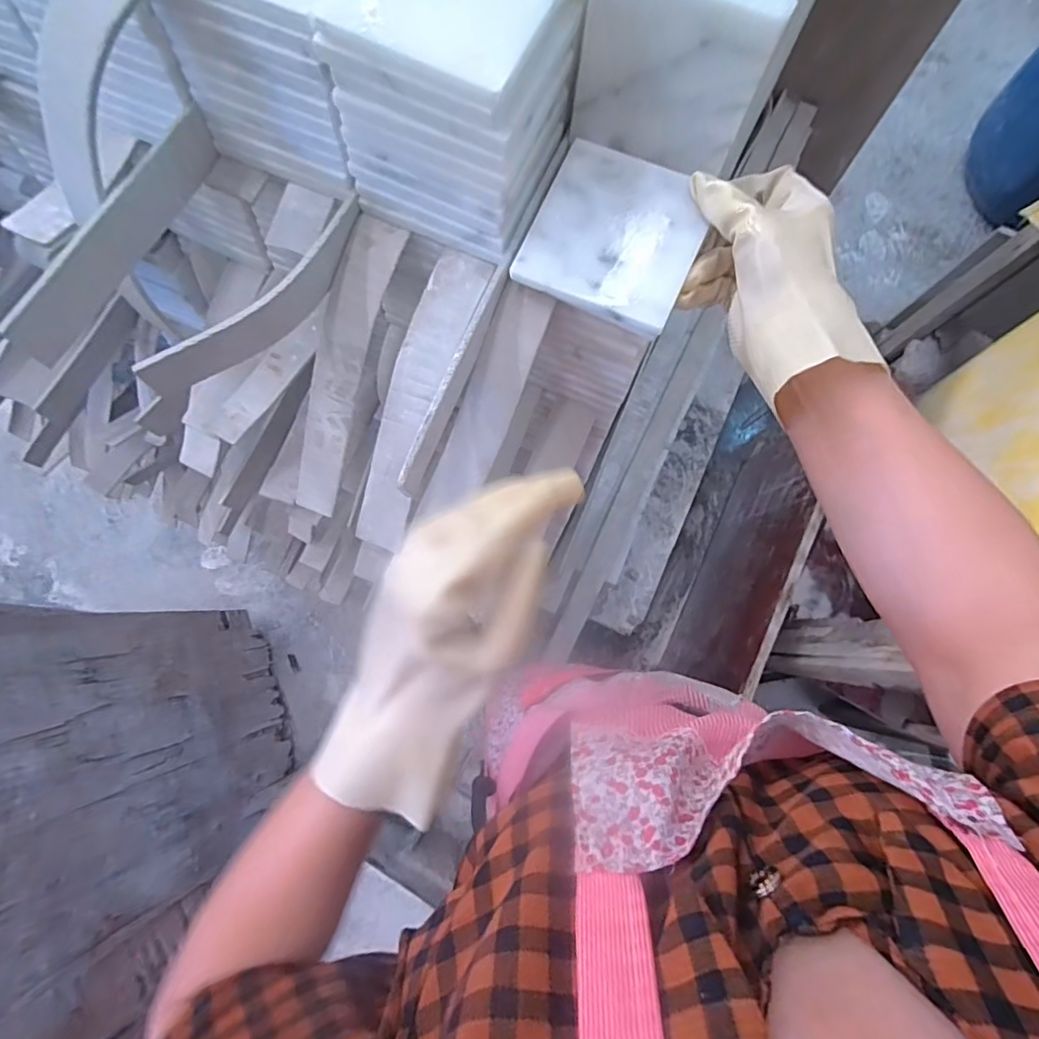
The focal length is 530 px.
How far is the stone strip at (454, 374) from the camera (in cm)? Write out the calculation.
Opposite edges: (499, 266), (406, 495)
Physical size ≈ 15.3 cm
Apparent size = √((499 − 406)² + (495 − 266)²) = 247 px
Distance from the camera = focal length × physical size ÷ apparent size = 530 × 15.3 ÷ 247 = 32.8 cm
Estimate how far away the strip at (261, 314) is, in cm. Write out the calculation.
Opposite edges: (139, 379), (359, 206)
Physical size ≈ 17.5 cm
Apparent size = √((359 − 139)² + (379 − 206)²) = 280 px
Distance from the camera = focal length × physical size ÷ apparent size = 530 × 17.5 ÷ 280 = 33.1 cm
